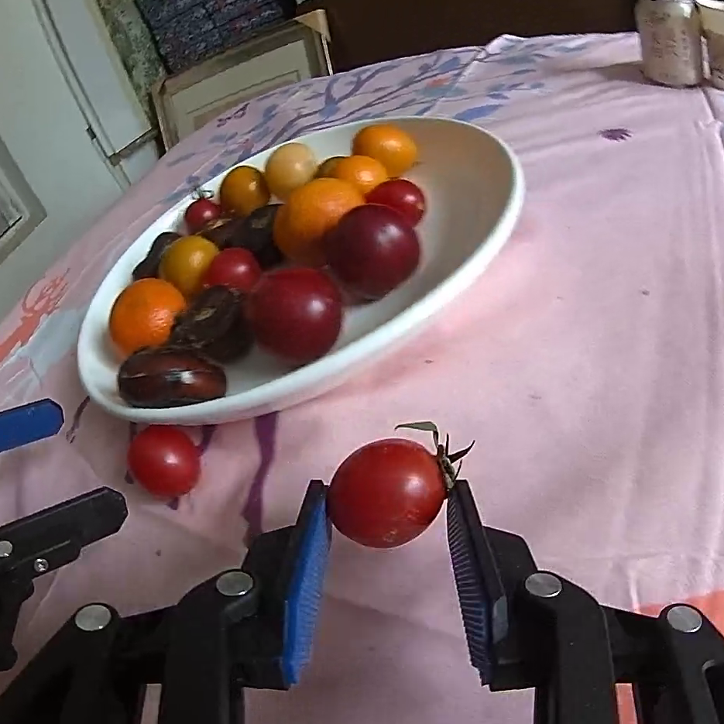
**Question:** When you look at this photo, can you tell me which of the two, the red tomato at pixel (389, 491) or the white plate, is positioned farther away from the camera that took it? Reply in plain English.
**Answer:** Ranking the red tomato at pixel (389, 491) and the white plate by depth, the farther comes out as the white plate.

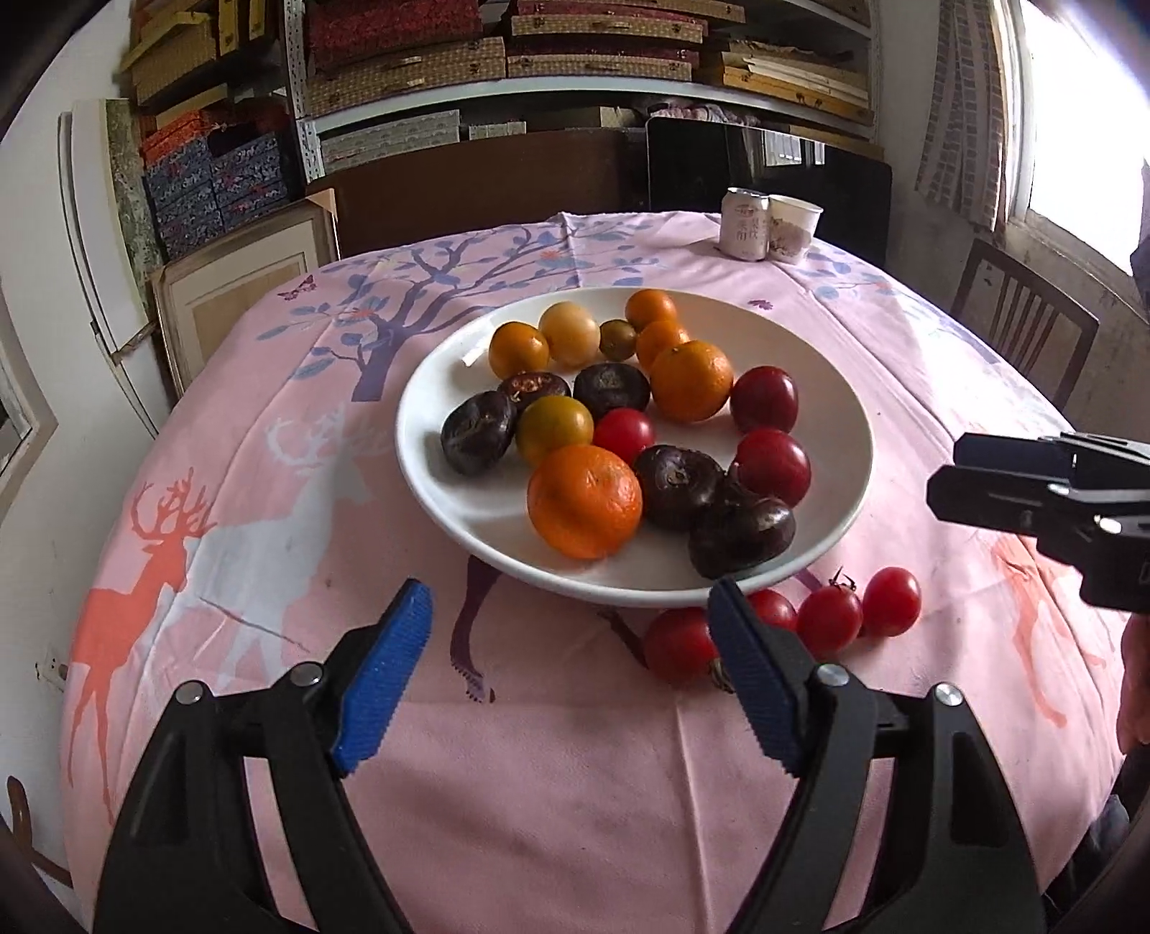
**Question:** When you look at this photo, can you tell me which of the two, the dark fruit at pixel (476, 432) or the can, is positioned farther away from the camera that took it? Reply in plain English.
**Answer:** Ranking the dark fruit at pixel (476, 432) and the can by depth, the farther comes out as the can.

